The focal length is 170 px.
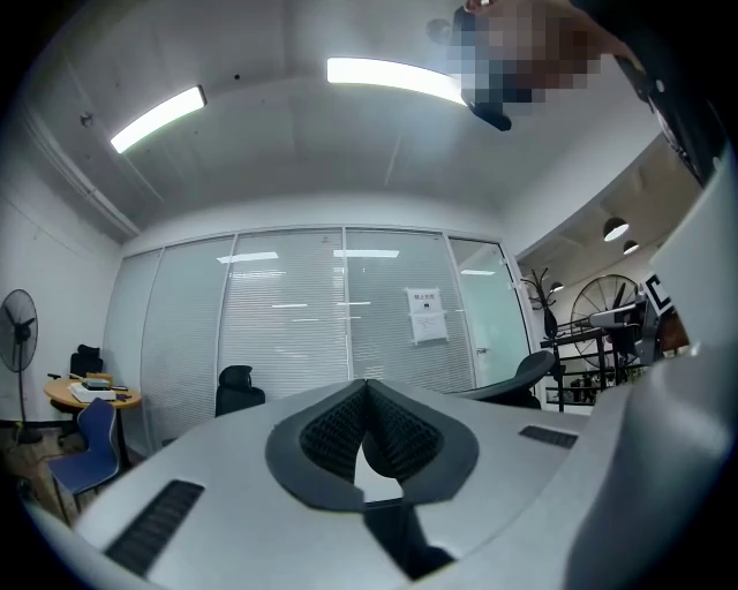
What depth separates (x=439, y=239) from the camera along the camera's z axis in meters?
1.723

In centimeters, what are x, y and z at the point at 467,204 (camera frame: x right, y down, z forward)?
(129.8, -119.8, 197.0)

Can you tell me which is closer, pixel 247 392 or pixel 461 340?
pixel 247 392

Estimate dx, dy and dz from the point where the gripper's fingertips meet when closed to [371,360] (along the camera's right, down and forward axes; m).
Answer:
(0.011, 0.439, 1.149)

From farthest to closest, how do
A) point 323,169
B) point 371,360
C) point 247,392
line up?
point 323,169, point 371,360, point 247,392

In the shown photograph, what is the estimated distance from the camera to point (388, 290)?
1.452 metres

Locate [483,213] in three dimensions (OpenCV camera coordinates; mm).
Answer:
(1545, -1100, 1978)

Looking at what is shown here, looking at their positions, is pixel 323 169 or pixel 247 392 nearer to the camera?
pixel 247 392

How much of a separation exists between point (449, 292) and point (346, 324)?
97.9 cm

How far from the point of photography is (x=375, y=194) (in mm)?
1774

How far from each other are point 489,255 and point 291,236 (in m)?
2.188

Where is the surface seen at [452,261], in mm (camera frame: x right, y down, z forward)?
(841, -343, 1642)

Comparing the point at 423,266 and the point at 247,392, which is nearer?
the point at 247,392

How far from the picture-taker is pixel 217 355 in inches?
41.27

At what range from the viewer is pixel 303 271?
1396 millimetres

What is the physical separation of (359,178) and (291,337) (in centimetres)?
186.1

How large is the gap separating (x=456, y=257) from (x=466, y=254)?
177 mm

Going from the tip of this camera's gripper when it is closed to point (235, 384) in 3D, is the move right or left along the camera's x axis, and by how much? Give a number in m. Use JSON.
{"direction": "left", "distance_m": 0.848}

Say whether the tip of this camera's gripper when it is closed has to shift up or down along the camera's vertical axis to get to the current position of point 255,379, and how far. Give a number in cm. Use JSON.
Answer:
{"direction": "down", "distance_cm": 56.8}

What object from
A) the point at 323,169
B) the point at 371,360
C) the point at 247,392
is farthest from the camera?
the point at 323,169

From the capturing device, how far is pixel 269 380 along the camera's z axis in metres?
1.083

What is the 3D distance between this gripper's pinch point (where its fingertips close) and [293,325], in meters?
1.289

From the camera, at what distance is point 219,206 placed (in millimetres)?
1453

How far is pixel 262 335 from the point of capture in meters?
1.177

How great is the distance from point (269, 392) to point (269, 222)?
1.483 metres

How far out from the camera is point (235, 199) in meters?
1.508

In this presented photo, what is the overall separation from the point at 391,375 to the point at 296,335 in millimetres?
771
